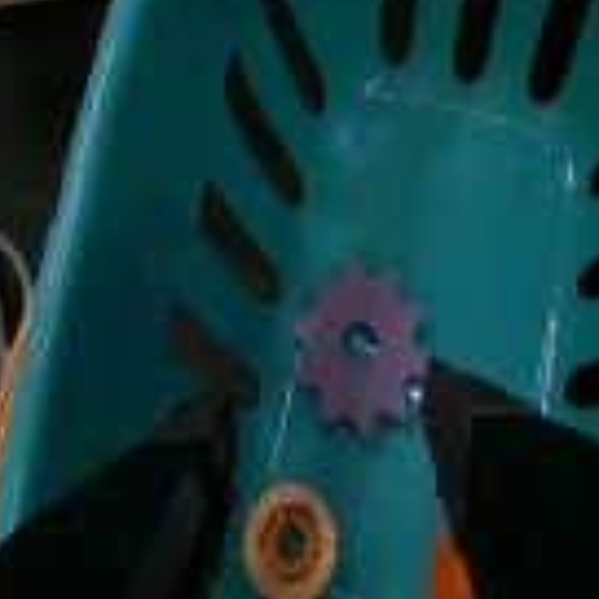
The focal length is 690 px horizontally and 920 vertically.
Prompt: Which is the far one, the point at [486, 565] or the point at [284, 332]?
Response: the point at [284, 332]

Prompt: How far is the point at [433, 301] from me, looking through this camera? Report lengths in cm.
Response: about 27.6 centimeters

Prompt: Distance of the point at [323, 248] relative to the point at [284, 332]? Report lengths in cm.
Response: about 3.1 centimeters

